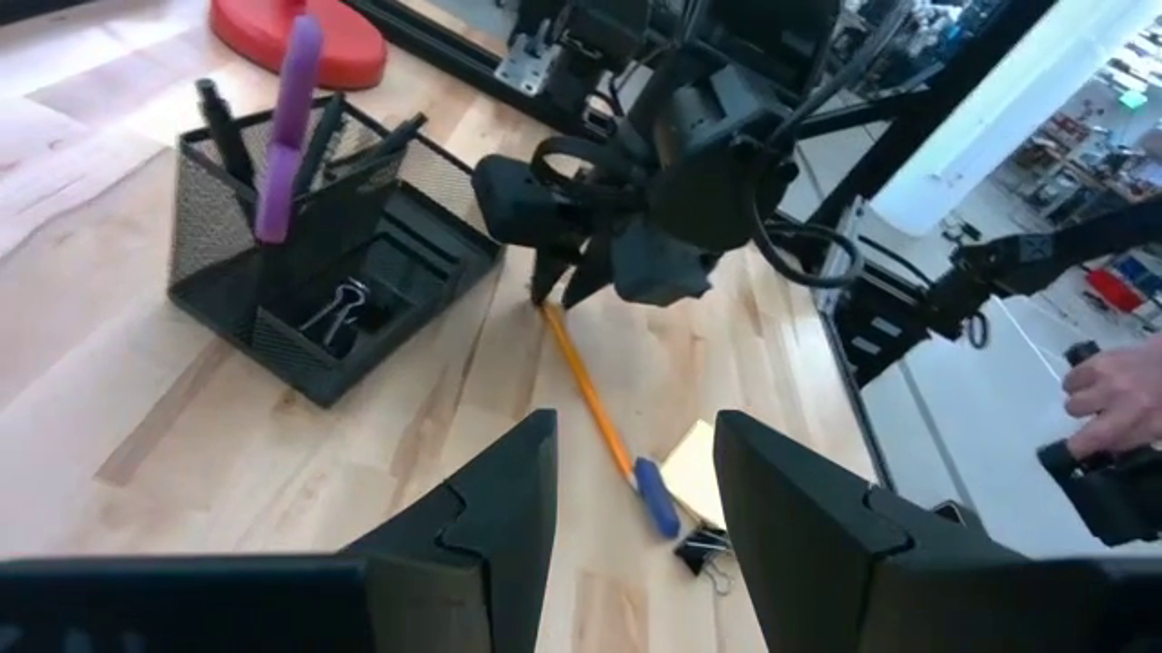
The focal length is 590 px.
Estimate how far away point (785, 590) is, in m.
0.078
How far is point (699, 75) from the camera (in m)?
0.295
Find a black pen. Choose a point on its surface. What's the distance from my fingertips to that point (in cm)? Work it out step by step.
Where the fingertips would meet: at (640, 438), depth ≈ 11.0 cm
Black pen: at (215, 111), depth ≈ 23.6 cm
Ahead = object depth - fingertip depth = 23.6 - 11.0 = 12.6 cm
Right of the fingertips ≈ -16.0 cm
Down from the fingertips ≈ -11.0 cm
Distance = sqrt(ahead^2 + right^2 + down^2) = sqrt(12.6^2 + (-16.0)^2 + (-11.0)^2) = 23.1 cm
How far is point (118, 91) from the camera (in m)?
0.385
